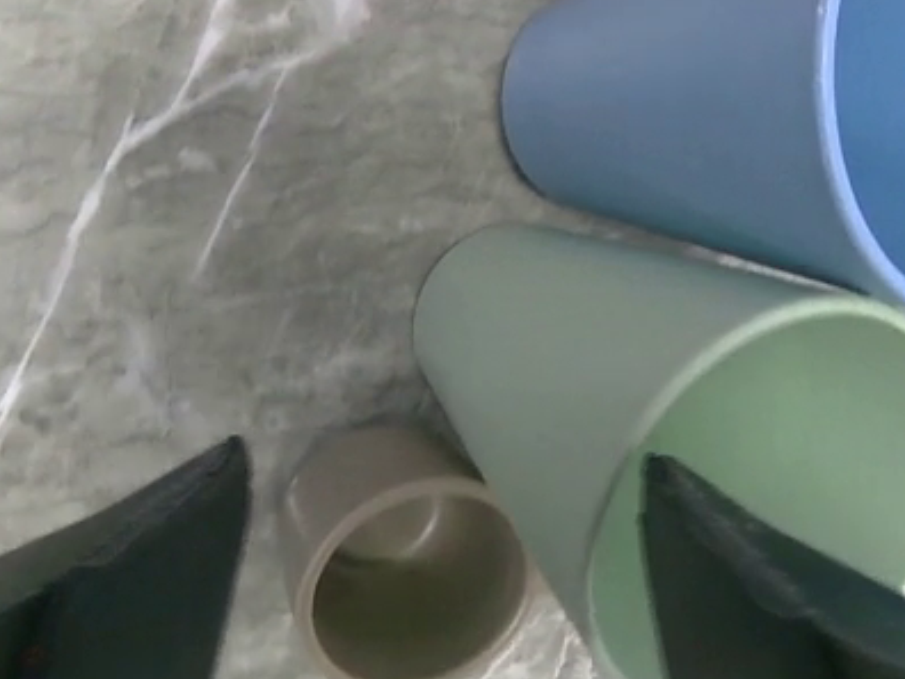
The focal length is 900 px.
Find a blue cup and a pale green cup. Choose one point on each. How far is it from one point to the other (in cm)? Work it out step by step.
Blue cup: at (885, 81), depth ≈ 20.3 cm
Pale green cup: at (577, 357), depth ≈ 16.7 cm
Difference in the image plane ≈ 9.8 cm
Depth difference = 20.3 - 16.7 = 3.6 cm
Total distance = sqrt(difference in the image plane^2 + depth difference^2) = sqrt(9.8^2 + 3.6^2) = 10.4 cm
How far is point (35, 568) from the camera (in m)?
0.093
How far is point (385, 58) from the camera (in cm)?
23.4
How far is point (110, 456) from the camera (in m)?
0.242
